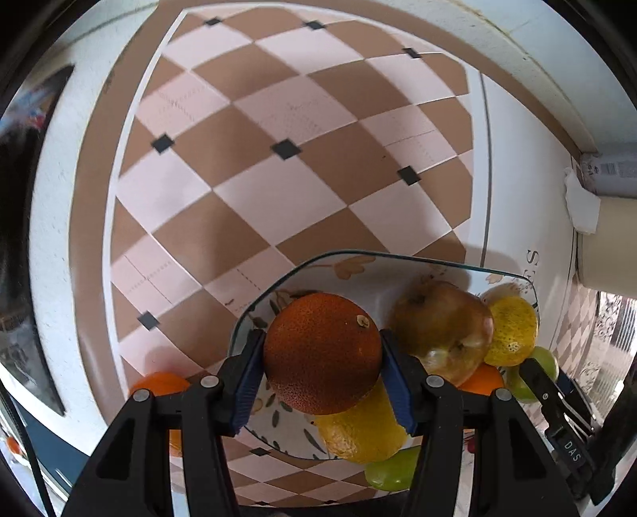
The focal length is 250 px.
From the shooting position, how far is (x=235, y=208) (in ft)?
0.447

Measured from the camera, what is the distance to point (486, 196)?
0.164 meters

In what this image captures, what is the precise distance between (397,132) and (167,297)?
191 mm

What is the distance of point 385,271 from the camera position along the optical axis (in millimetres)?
135

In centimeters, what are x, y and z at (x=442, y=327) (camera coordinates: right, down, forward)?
(5.8, 2.7, 10.3)

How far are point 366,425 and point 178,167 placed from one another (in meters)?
0.184

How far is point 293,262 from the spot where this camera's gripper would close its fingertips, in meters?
0.046

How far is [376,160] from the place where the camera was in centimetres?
14.5

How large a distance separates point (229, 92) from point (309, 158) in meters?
0.074

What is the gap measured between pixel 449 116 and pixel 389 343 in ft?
0.591

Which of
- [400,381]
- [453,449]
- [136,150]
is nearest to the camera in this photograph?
[453,449]

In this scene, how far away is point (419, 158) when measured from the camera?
0.491ft

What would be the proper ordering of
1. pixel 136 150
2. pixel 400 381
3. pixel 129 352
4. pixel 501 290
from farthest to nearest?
pixel 501 290
pixel 129 352
pixel 136 150
pixel 400 381

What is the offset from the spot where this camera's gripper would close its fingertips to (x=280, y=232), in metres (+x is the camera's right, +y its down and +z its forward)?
(-0.024, -0.057, 0.013)

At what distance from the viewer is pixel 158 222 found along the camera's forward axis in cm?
12.8

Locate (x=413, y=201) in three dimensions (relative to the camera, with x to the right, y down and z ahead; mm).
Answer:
(64, -47, 154)

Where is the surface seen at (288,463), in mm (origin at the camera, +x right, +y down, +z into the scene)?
(-30, 183, 177)

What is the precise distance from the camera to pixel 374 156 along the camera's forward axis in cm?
14.5

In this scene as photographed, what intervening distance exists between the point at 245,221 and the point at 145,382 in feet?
0.408

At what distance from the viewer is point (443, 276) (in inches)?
5.56

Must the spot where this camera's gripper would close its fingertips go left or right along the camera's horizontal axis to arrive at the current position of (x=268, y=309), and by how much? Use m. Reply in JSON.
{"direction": "left", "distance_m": 0.027}

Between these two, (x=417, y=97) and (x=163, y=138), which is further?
(x=417, y=97)

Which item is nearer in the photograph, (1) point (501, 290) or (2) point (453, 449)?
(2) point (453, 449)

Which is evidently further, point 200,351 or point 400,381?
point 200,351

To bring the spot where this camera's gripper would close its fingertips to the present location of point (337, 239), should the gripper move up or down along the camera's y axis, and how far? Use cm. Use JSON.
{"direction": "up", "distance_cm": 5.4}

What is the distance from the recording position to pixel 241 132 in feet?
0.420

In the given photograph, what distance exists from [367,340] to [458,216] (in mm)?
134
